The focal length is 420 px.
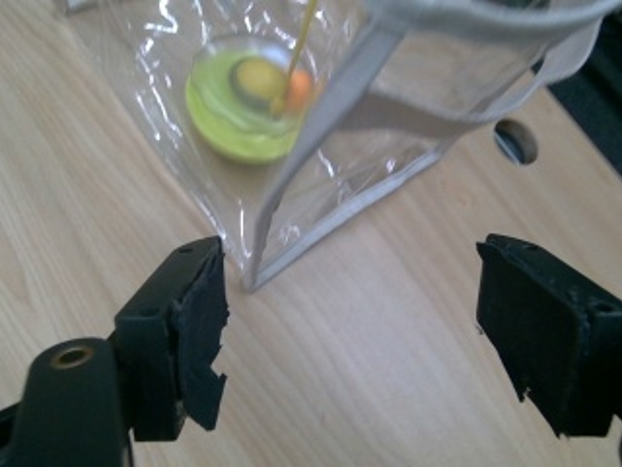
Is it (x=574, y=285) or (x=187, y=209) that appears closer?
(x=574, y=285)

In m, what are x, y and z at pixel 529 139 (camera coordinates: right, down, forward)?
(0.208, -0.090, 0.397)

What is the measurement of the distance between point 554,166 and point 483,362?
0.214 meters

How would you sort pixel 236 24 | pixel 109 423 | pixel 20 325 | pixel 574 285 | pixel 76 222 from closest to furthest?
pixel 109 423 → pixel 574 285 → pixel 20 325 → pixel 76 222 → pixel 236 24

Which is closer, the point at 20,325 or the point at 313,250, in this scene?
the point at 20,325

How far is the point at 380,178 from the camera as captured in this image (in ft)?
1.072

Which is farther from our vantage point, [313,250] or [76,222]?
[313,250]

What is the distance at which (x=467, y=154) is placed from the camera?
36.5cm

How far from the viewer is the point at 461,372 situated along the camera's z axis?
290mm

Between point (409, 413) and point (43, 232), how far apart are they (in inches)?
9.79

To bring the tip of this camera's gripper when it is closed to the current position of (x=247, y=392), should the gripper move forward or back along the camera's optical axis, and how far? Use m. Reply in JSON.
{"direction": "forward", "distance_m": 0.136}

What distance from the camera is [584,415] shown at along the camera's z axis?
0.068 meters

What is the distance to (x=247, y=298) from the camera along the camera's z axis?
26.6 centimetres

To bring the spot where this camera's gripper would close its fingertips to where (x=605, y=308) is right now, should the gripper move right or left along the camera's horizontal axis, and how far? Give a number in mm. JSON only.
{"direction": "right", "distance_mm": 36}

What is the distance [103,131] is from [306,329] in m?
0.184

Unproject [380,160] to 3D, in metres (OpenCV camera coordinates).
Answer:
(0.054, -0.057, 0.332)

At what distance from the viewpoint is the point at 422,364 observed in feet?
0.930

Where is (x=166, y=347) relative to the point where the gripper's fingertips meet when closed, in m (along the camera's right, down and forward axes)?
(-0.033, 0.011, -0.046)

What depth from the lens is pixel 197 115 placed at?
28.2cm

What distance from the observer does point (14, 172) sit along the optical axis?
0.253 meters

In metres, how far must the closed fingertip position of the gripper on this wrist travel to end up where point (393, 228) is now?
0.207

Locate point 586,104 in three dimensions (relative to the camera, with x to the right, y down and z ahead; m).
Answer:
(1.020, -0.480, 1.539)

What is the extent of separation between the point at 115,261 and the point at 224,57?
16.8cm

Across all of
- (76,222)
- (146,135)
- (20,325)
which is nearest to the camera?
(20,325)

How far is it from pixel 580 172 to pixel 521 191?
8.5 centimetres

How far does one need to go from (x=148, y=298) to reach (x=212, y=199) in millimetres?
216

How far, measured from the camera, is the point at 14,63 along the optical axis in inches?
10.80
